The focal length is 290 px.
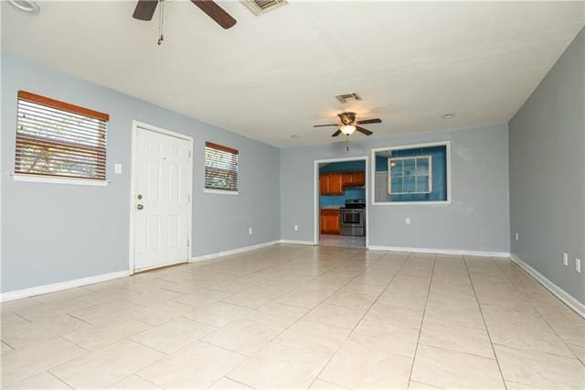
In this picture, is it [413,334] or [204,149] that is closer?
[413,334]

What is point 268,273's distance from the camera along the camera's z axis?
4035 millimetres

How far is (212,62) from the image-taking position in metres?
2.99

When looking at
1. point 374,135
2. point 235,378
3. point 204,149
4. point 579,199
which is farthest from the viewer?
point 374,135

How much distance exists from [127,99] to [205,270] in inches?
101

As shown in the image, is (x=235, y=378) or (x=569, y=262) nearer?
(x=235, y=378)

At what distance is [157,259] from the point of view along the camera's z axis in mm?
4293

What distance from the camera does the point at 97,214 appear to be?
3520 millimetres

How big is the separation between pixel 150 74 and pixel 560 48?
4.14 m

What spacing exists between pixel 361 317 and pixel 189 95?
3413mm

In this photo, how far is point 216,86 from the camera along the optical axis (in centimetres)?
361

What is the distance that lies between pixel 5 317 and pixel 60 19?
2451 mm

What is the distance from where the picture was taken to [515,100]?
4.04 m

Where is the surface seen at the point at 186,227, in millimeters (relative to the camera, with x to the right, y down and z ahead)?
(-1741, 535, 4770)

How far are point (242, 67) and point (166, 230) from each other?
8.92 ft

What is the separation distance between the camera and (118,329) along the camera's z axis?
2176mm

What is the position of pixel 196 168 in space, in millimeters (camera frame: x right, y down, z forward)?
(-1648, -445, 4941)

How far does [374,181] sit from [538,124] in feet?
10.1

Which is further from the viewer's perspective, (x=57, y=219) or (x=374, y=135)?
(x=374, y=135)

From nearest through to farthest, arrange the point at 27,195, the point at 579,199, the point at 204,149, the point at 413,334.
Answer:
the point at 413,334 → the point at 579,199 → the point at 27,195 → the point at 204,149

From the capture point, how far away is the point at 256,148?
258 inches

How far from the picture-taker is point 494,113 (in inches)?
182

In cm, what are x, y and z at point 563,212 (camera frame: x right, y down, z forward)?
(264, 17, 282)
